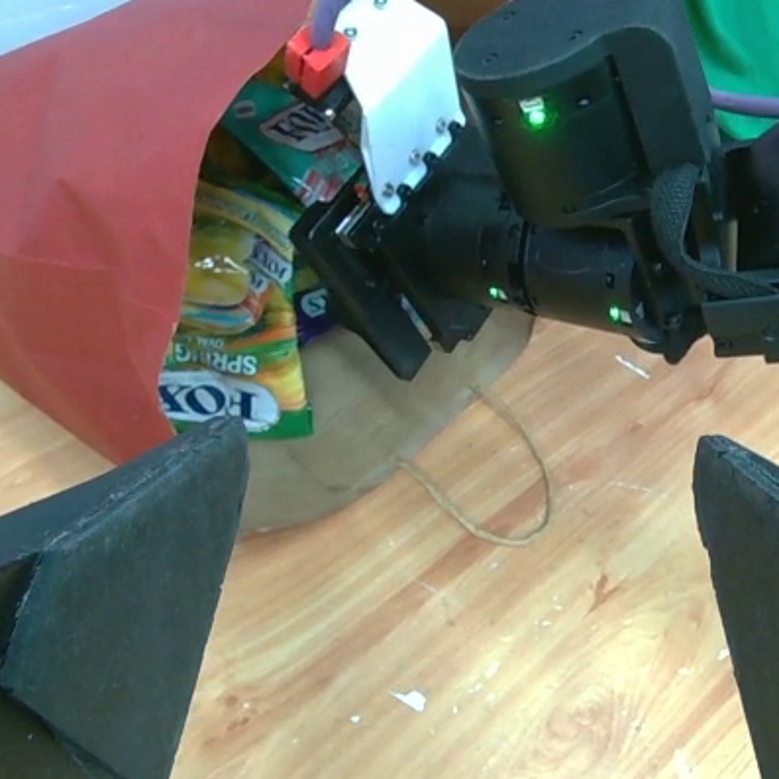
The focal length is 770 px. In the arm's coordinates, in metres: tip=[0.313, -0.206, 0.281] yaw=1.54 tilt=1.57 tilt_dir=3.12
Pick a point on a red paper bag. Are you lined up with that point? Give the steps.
Red paper bag: pixel (24, 193)
Where the gripper would land if it went straight down: (394, 751)
Error right in the image ≈ -0.170 m
Error up in the image ≈ 0.154 m
Image right, in the arm's axes = (cos(yaw), sin(yaw)) = (cos(1.54), sin(1.54)) = (0.031, 1.000)
Image up, in the arm's axes = (-sin(yaw), cos(yaw)) = (-1.000, 0.031)
Move = error right × image right + error up × image up = -0.170 × (0.031, 1.000) + 0.154 × (-1.000, 0.031) = (-0.159, -0.165) m
Goal = tip + move = (0.313, -0.206) + (-0.159, -0.165) = (0.154, -0.371) m
Length of the move = √((-0.159)² + (-0.165)²) = 0.229 m
Lined up (within 0.02 m)? 0.229 ≥ 0.02, so no
